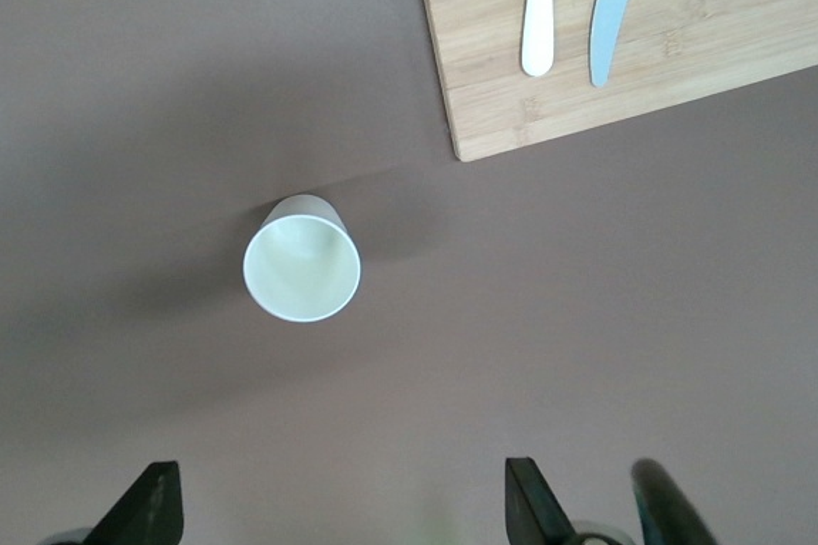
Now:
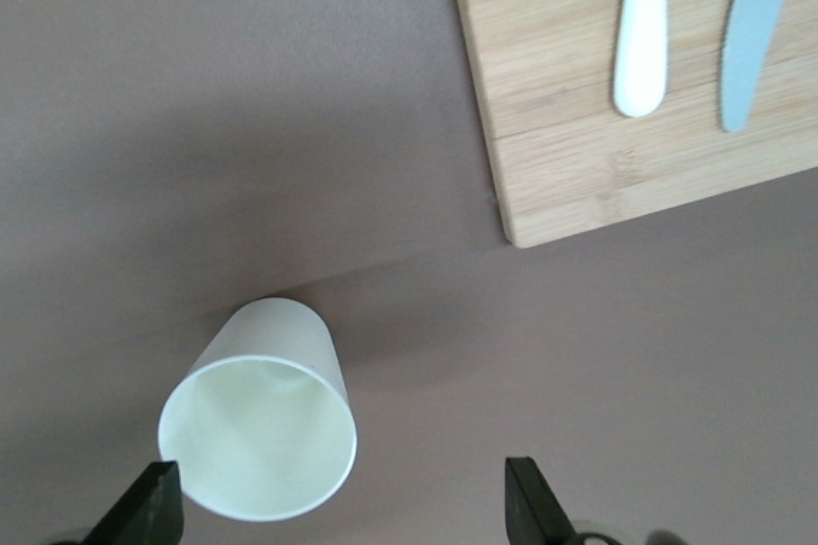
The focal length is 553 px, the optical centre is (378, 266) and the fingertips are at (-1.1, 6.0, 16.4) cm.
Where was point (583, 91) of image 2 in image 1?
[503, 59]
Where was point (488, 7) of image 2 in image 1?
[442, 5]
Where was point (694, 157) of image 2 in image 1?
[575, 102]
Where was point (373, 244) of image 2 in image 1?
[367, 159]
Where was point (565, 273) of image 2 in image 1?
[496, 180]
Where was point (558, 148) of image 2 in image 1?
[487, 96]
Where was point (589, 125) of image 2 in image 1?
[507, 81]
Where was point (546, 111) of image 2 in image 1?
[480, 72]
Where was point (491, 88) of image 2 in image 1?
[444, 57]
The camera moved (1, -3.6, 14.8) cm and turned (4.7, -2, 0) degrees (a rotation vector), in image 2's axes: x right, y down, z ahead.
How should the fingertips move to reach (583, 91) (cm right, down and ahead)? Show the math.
Match in image 1: (503, 59)
Lens distortion: small
Corrected for the turn = (503, 59) rotated by (-4.7, 2, 0) degrees = (520, 108)
Parallax in x = 520 - 583 = -63 px
Pixels from centre = 520 - 378 = 142 px
Depth = (focal length * move right - pixels from centre * move ahead) / parallax = (553 * 1 - 142 * 14.8) / (-63) = (553 - 2101.6) / (-63) = -1548.6 / (-63) = 24.6 cm
Right of the camera = (x - centre x) * depth / focal length = (583 - 378) * 24.6 / 553 = 9.1 cm
Down from the camera = (y - centre y) * depth / focal length = (91 - 266) * 24.6 / 553 = -7.8 cm
From the fingertips = (right, down, depth) - fingertips = (9.1, -7.8, 24.6) - (-1.1, 6.0, 16.4) = (10.2, -13.8, 8.2) cm
Between the fingers? no
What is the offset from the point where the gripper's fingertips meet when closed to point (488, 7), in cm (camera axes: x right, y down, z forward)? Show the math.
Match in image 1: (442, 5)
Lens distortion: small
Corrected for the turn = (442, 5) rotated by (-4.7, 2, 0) degrees = (459, 57)
Parallax in y = 57 - 7 = 50 px
Pixels from centre = 57 - 266 = -209 px
Depth = (focal length * move down - pixels from centre * move ahead) / parallax = (553 * (-3.6) - (-209) * 14.8) / 50 = (-1990.8 - (-3093.2)) / 50 = 1102.4 / 50 = 22.0 cm
Right of the camera = (x - centre x) * depth / focal length = (488 - 378) * 22.0 / 553 = 4.4 cm
Down from the camera = (y - centre y) * depth / focal length = (7 - 266) * 22.0 / 553 = -10.3 cm
From the fingertips = (right, down, depth) - fingertips = (4.4, -10.3, 22.0) - (-1.1, 6.0, 16.4) = (5.5, -16.3, 5.6) cm
Between the fingers? no
